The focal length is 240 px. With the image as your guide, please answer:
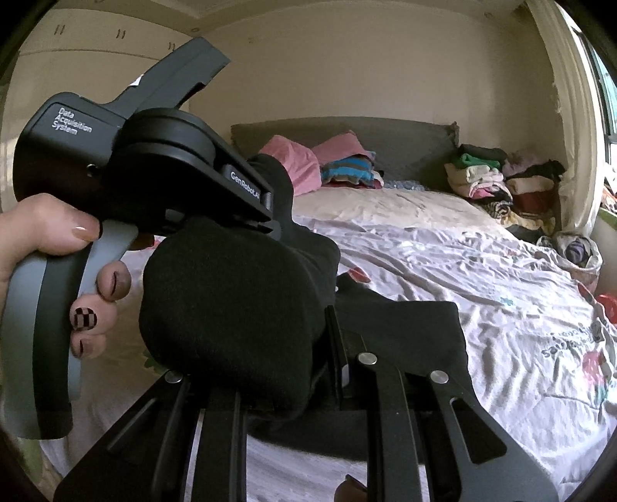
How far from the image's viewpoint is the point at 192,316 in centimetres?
6.3

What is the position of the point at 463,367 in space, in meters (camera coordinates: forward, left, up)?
(0.185, -0.164, -0.118)

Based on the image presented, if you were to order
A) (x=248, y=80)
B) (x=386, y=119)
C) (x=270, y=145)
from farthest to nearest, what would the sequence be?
1. (x=248, y=80)
2. (x=386, y=119)
3. (x=270, y=145)

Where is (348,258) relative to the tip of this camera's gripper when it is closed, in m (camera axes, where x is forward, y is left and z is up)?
(0.339, -0.082, 0.026)

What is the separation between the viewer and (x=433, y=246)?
529 millimetres

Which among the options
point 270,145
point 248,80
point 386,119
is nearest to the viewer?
point 270,145

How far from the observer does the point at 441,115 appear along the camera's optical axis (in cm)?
170.3

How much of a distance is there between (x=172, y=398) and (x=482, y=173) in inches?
70.99

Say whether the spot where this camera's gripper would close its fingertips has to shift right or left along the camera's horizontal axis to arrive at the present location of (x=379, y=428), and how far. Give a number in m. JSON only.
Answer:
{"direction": "right", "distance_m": 0.017}

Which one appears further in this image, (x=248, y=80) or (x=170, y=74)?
(x=248, y=80)

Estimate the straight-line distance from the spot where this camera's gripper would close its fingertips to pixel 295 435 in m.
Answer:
0.107

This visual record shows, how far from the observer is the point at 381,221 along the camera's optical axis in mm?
805

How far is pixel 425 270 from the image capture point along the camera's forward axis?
422 mm

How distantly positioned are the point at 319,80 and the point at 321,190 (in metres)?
1.347

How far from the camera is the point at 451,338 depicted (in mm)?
225

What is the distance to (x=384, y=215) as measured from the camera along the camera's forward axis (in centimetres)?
90.0

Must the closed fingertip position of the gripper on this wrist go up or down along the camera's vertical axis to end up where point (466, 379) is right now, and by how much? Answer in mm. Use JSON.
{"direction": "down", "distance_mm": 87}

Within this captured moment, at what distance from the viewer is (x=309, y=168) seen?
1.472 m

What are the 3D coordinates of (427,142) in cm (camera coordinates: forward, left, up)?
(168.0, -103.4, 95.4)

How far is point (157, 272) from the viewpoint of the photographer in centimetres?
6.5

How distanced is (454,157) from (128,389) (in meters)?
2.175

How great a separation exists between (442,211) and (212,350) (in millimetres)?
1170

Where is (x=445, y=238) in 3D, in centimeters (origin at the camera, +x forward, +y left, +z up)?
(55.8, -37.5, 4.0)

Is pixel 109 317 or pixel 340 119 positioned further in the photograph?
pixel 340 119

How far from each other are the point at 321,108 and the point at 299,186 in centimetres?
122.9

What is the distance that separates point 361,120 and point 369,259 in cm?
187.4

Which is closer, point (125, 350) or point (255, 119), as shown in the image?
point (125, 350)
